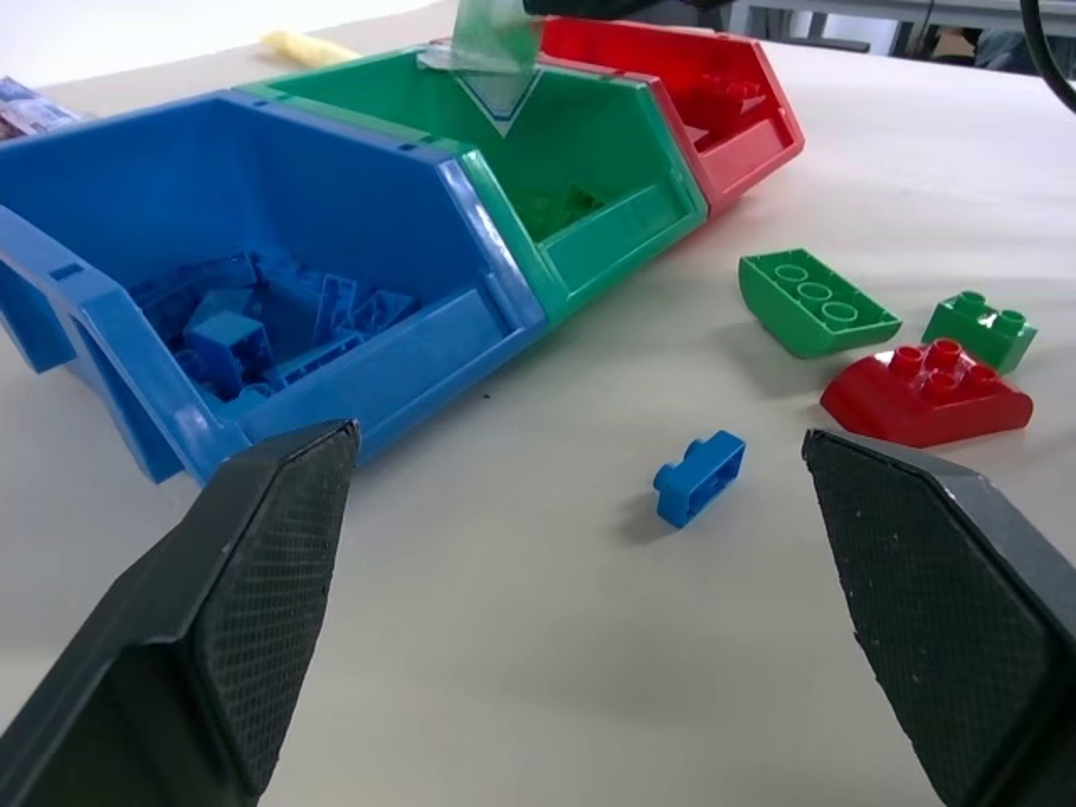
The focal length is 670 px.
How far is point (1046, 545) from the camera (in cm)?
6.5
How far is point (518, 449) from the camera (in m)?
0.227
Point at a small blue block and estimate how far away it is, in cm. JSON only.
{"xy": [685, 486], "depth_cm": 19.1}
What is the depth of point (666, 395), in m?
0.250
